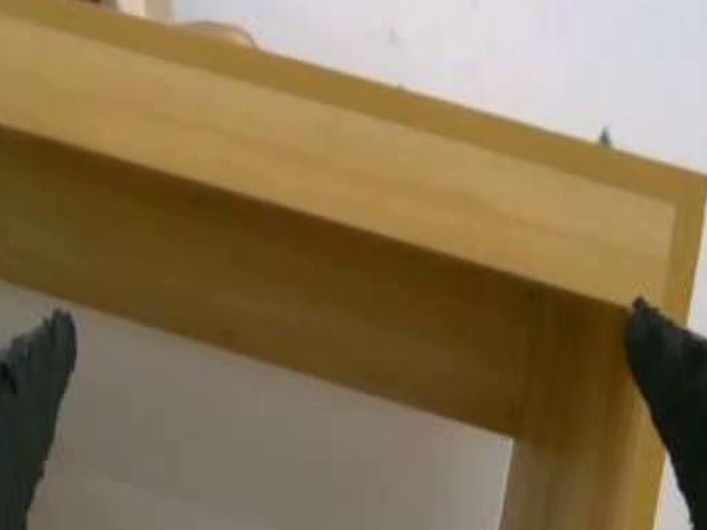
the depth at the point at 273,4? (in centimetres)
114.1 centimetres.

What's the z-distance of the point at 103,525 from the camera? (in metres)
1.068 metres.

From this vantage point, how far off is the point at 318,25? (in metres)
1.139 metres.

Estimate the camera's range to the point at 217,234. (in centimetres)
102.7 centimetres.

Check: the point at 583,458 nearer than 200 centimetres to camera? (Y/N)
Y.

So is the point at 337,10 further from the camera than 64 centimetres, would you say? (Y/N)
Y.

